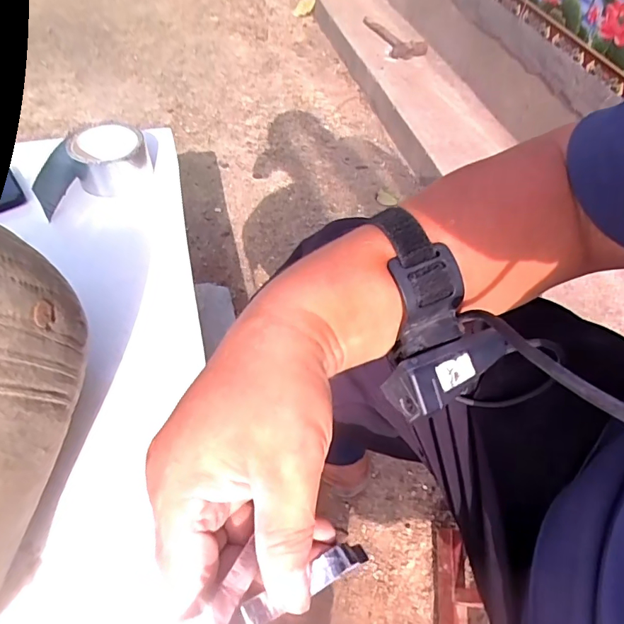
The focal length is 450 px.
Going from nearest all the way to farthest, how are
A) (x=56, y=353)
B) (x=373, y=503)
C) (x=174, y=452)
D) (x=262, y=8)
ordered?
(x=174, y=452), (x=56, y=353), (x=373, y=503), (x=262, y=8)

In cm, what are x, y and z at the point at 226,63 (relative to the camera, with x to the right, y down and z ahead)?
(-29.9, -86.4, 156.7)

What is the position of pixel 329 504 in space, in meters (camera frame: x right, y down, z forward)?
(0.027, 0.305, 0.714)

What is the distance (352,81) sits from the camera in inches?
59.36

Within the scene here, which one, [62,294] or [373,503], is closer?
[62,294]

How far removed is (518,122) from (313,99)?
63.3cm

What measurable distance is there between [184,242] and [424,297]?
36.9cm

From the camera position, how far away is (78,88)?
4.639ft

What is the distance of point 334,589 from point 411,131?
1.074 meters

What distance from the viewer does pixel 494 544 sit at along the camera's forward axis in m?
0.302

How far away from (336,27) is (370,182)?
0.857 m

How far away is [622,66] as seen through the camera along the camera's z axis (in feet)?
2.729

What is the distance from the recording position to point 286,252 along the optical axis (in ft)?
3.382

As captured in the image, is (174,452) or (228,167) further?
(228,167)

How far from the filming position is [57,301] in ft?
0.950

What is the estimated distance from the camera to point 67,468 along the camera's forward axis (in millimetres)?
369

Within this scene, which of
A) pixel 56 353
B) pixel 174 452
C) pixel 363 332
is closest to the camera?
pixel 174 452

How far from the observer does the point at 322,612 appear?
64.2 centimetres

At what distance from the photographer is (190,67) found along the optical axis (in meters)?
1.514

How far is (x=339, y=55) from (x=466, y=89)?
613mm

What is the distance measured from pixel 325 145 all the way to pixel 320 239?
94.3cm

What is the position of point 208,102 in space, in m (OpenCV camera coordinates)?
(-0.319, -0.644, 1.389)
